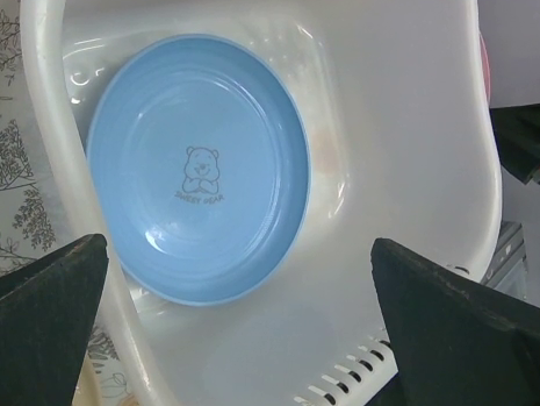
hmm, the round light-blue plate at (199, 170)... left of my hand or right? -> left
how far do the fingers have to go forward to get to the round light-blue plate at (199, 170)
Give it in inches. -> 6.2 inches
